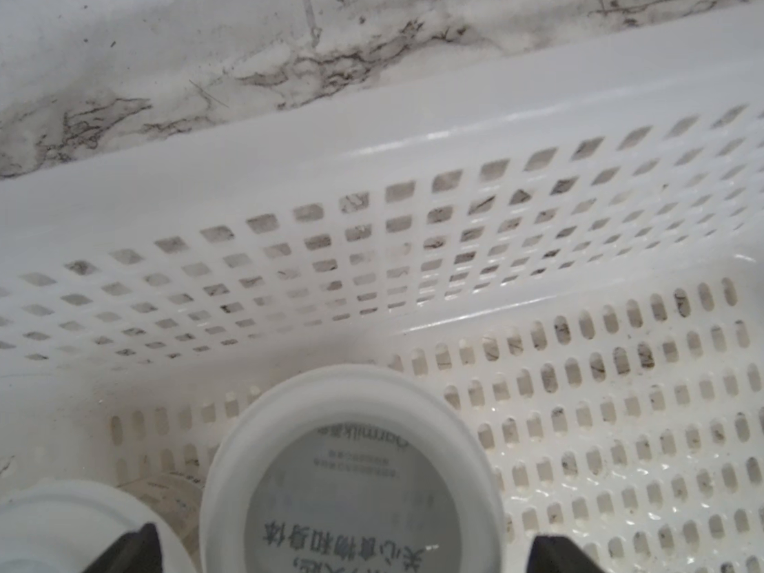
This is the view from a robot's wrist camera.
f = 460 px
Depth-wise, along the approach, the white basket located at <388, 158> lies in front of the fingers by 3 cm.
